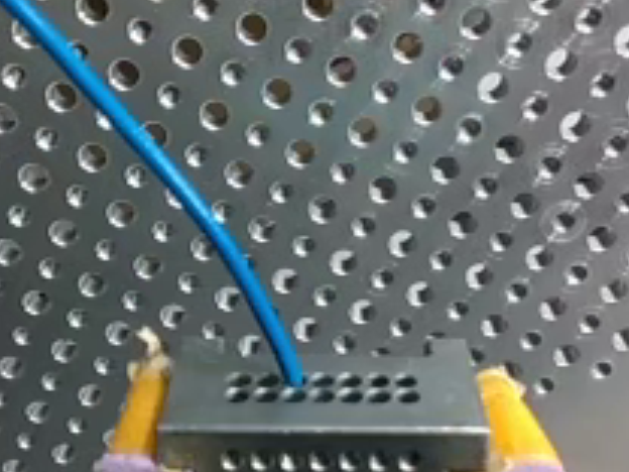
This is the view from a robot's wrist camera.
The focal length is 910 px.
> Please tell me the depth of the point at column 624, row 400 as seen from the camera.
0.320 m
> What's the depth to the point at column 170, row 213?
0.286 m
> Give the depth of the point at column 515, row 237 relative to the camera.
0.291 m
> What's the straight distance from the point at column 400, row 25 over to the point at column 252, row 222?
0.076 m
> Give the depth of the point at column 400, row 25 relative to the camera.
0.261 m
> How much distance lies between the point at column 397, row 276 and the point at column 515, row 237, point to point?
0.040 m
